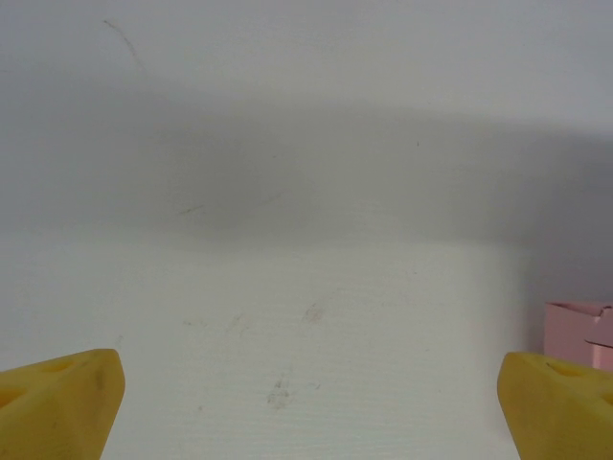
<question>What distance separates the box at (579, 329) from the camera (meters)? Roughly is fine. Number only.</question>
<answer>0.21</answer>
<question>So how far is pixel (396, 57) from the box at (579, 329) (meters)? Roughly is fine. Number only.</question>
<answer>0.22</answer>
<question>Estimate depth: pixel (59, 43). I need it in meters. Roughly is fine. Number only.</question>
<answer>0.24</answer>
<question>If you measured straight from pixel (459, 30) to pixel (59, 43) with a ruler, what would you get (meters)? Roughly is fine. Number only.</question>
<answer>0.30</answer>
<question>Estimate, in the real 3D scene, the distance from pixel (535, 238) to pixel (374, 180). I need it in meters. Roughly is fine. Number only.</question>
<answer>0.13</answer>
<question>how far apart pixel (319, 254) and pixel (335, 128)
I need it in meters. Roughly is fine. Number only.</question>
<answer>0.09</answer>
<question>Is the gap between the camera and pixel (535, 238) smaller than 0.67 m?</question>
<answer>Yes.</answer>
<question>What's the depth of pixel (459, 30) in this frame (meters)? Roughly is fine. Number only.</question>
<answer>0.31</answer>
